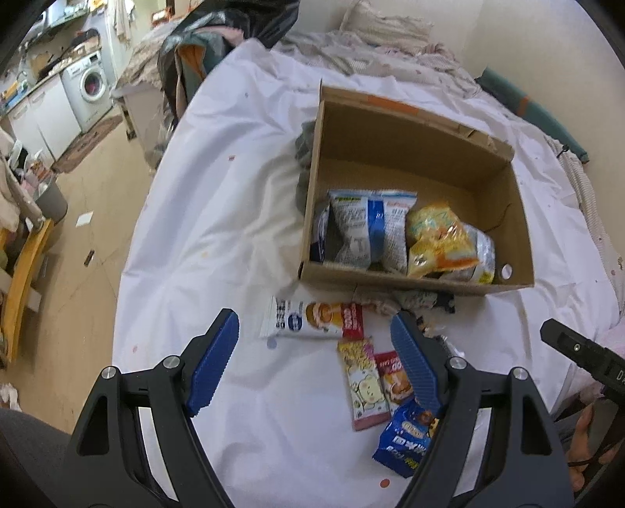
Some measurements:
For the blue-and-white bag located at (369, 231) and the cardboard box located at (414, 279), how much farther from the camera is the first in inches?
2.0
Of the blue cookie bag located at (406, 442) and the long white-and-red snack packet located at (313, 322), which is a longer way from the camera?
long white-and-red snack packet
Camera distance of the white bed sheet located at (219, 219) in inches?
11.6
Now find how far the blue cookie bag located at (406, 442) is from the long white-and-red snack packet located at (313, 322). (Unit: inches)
5.8
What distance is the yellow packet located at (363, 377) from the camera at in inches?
8.1
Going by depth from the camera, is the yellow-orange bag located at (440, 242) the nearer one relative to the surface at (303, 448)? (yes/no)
no
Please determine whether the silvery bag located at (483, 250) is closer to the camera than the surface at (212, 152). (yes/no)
yes
